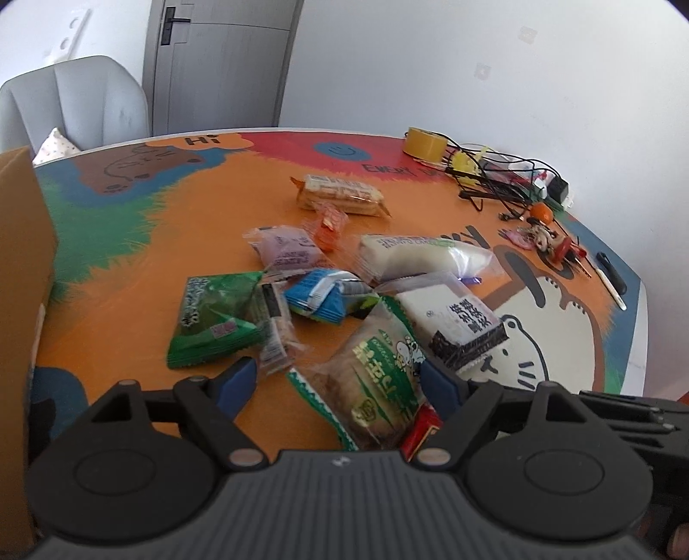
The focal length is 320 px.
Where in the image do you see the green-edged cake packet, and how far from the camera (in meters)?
(375, 379), 0.130 meters

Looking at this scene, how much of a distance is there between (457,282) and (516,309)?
91 mm

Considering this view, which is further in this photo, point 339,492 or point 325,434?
point 325,434

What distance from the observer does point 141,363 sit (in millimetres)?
147

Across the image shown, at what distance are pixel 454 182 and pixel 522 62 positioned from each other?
572 millimetres

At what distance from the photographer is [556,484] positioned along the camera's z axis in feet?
0.140

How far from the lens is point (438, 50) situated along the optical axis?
83.1 centimetres

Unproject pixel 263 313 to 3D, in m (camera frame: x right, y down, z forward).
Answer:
(-0.039, 0.013, 0.159)

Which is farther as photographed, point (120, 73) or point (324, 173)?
point (120, 73)

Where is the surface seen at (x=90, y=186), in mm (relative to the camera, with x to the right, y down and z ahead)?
(-280, -113, 266)

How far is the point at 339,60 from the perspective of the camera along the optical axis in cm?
123.9

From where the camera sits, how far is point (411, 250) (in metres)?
0.228

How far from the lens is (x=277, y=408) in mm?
150

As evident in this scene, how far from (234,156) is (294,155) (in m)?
0.088

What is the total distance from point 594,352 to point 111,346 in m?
0.397

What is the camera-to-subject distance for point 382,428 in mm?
124

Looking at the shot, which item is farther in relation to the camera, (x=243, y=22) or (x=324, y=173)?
(x=243, y=22)

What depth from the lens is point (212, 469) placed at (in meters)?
0.053
